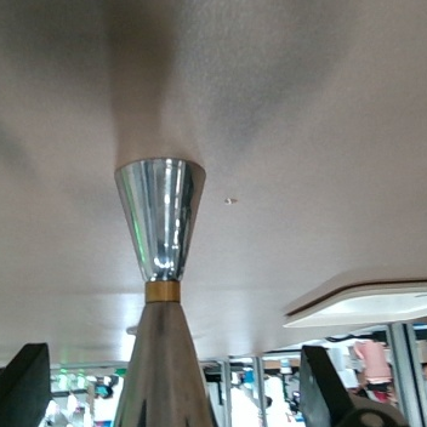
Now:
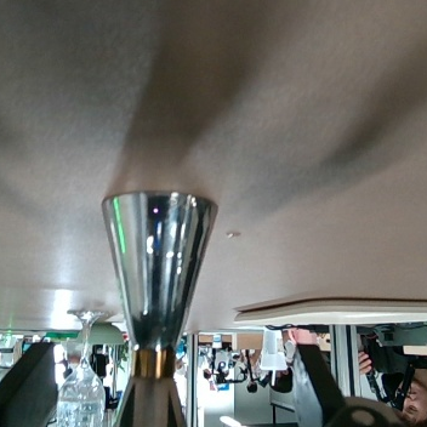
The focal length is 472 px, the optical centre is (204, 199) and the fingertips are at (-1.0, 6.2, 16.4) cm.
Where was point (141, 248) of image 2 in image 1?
[144, 204]
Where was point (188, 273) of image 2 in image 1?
[184, 221]
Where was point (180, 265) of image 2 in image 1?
[176, 209]
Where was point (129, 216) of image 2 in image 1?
[132, 180]
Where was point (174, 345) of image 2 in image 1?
[181, 282]
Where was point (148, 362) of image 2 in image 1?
[156, 289]
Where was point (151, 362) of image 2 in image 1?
[159, 289]
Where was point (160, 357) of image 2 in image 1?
[167, 285]
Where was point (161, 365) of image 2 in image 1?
[168, 292]
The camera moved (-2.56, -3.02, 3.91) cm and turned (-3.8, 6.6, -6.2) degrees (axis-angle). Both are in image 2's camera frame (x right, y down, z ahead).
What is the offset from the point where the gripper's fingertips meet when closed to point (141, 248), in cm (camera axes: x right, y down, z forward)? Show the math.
Same point in image 1: (144, 204)
Lens distortion: small
Corrected for the turn = (144, 204) rotated by (3.8, -6.6, 6.2) degrees = (89, 163)
Shift in y = 163 − 248 = -85 px
Pixels from centre = 163 − 199 = -36 px
Depth = (focal length × move down − pixels from centre × move ahead) / shift = (472 × (-3.02) − (-36) × 3.91) / (-85) = (-1425.44 − (-140.76)) / (-85) = -1284.68 / (-85) = 15.1 cm
Right of the camera = (x − centre x) × depth / focal length = (141 − 204) × 15.1 / 472 = -2.0 cm
Down from the camera = (y − centre y) × depth / focal length = (248 − 199) × 15.1 / 472 = 1.6 cm
From the fingertips = (right, down, depth) − fingertips = (-2.0, 1.6, 15.1) − (-1.0, 6.2, 16.4) = (-1.0, -4.6, -1.3) cm
Would closing now pinch that exact spot? no
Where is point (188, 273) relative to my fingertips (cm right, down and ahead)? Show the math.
Same point in image 1: (184, 221)
Lens distortion: small
Corrected for the turn = (184, 221) rotated by (3.8, -6.6, 6.2) degrees = (129, 185)
Shift in y = 185 − 273 = -88 px
Pixels from centre = 185 − 199 = -14 px
Depth = (focal length × move down − pixels from centre × move ahead) / shift = (472 × (-3.02) − (-14) × 3.91) / (-88) = (-1425.44 − (-54.74)) / (-88) = -1370.7 / (-88) = 15.6 cm
Right of the camera = (x − centre x) × depth / focal length = (188 − 204) × 15.6 / 472 = -0.5 cm
Down from the camera = (y − centre y) × depth / focal length = (273 − 199) × 15.6 / 472 = 2.4 cm
From the fingertips = (right, down, depth) − fingertips = (-0.5, 2.4, 15.6) − (-1.0, 6.2, 16.4) = (0.5, -3.8, -0.8) cm
Would closing now pinch that exact spot? no
